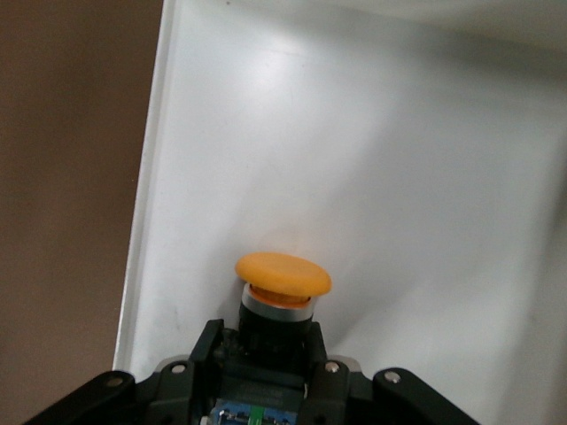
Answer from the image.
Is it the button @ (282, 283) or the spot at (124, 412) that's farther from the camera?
The button @ (282, 283).
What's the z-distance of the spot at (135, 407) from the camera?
10 cm.
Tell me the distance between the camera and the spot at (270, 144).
15 cm.
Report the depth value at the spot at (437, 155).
15 cm.
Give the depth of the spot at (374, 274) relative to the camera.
16 cm.
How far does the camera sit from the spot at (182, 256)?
16 cm.
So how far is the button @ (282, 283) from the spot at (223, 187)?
5 cm.
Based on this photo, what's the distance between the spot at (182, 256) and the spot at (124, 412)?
7 cm.
